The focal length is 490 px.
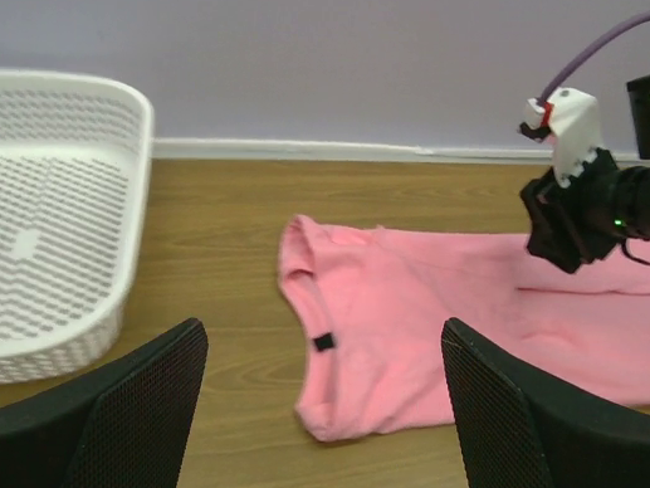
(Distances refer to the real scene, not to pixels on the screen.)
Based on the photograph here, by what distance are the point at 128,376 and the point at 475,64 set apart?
0.665 meters

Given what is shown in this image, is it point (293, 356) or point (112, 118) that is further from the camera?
point (112, 118)

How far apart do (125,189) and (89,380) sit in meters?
0.498

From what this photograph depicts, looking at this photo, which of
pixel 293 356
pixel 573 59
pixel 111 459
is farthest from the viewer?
pixel 573 59

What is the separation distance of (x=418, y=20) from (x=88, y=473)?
62.5 cm

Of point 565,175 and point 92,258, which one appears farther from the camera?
point 92,258

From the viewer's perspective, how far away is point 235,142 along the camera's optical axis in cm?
66.2

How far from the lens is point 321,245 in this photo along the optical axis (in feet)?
1.681

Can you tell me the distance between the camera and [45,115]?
56.5 cm

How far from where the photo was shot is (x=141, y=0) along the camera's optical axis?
1.775 feet

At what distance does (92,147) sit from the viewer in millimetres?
583

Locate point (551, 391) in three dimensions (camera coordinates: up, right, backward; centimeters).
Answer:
(-2.7, 4.1, -8.7)

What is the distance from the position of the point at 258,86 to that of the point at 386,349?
14.55 inches

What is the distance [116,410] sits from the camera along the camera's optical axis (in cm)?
9.2

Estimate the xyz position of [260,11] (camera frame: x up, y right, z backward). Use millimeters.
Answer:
(261, -72, -568)

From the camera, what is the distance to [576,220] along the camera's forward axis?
1.375ft

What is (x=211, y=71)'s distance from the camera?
0.606 m

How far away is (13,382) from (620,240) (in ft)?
1.705

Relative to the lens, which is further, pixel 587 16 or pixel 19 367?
pixel 587 16

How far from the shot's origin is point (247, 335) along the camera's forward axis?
0.459m

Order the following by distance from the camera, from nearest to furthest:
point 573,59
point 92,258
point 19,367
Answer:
point 19,367 → point 92,258 → point 573,59

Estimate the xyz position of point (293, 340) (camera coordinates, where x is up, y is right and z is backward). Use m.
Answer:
(-0.091, -0.029, -0.463)

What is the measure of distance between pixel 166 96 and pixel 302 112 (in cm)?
17.1
